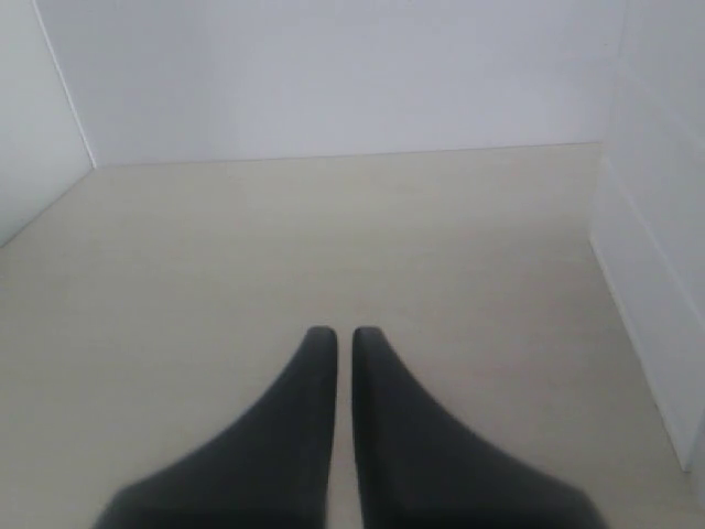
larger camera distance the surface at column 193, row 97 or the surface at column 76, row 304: the surface at column 193, row 97
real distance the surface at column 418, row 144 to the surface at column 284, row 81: 18 cm
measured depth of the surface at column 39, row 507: 31 cm
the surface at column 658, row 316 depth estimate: 33 cm
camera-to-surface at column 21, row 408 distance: 38 cm
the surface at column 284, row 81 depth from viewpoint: 66 cm
